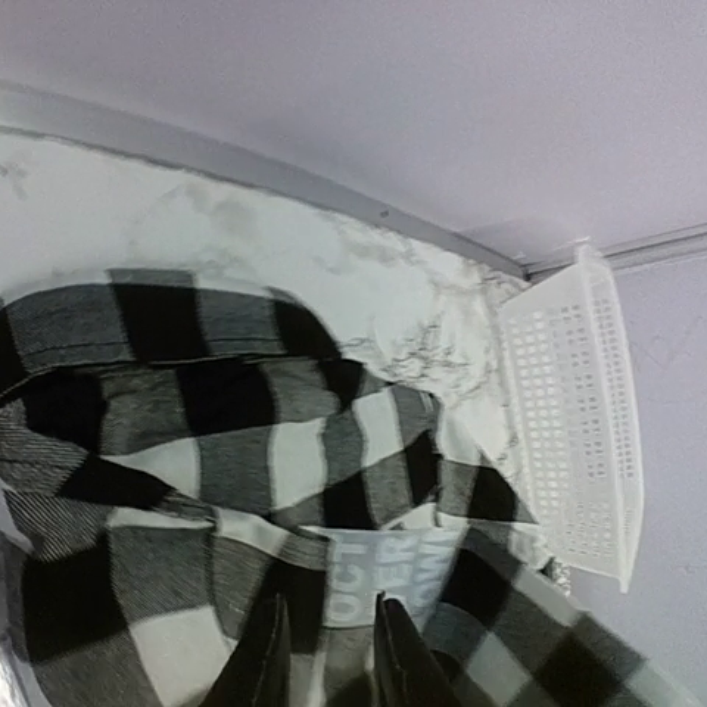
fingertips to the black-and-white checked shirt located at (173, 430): 10.1 centimetres
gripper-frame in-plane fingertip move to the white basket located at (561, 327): 21.2 centimetres right, then 5.8 centimetres down
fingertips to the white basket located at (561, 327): 39.9 centimetres
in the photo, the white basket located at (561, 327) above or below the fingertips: above
